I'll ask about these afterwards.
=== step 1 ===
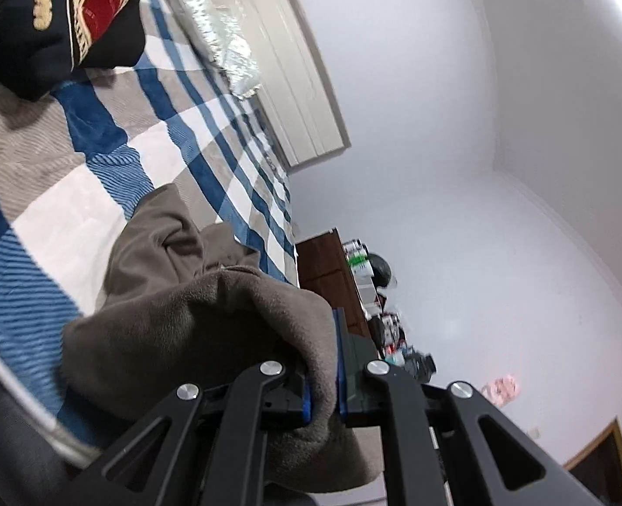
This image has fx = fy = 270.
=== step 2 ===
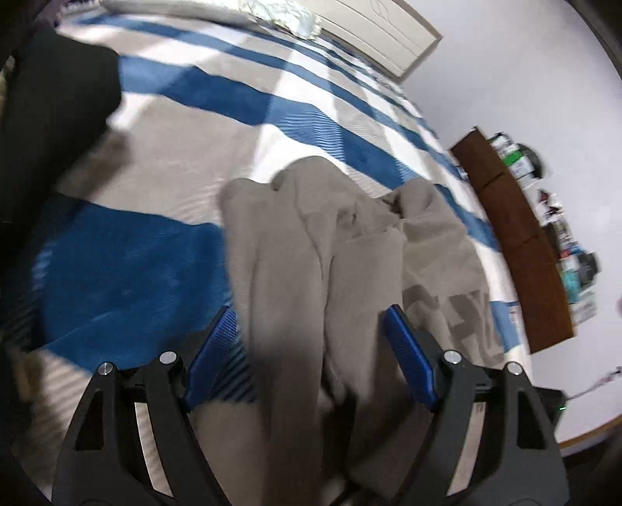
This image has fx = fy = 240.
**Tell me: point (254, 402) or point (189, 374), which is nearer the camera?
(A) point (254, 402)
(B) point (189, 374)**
B

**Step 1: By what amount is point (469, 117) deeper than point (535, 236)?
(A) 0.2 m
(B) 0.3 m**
B

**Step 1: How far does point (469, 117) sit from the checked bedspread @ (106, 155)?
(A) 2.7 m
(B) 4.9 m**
A

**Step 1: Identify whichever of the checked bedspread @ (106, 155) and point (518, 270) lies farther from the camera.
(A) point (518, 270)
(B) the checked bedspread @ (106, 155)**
A

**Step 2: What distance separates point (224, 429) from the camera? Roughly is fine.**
0.1 m

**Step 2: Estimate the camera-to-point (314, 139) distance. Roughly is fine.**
0.3 m

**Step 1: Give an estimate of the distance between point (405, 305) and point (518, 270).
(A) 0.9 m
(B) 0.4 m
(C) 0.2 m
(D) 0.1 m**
A

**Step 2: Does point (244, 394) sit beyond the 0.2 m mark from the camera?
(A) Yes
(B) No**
B

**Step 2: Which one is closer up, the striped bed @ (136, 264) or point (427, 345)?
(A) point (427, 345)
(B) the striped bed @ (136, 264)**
A

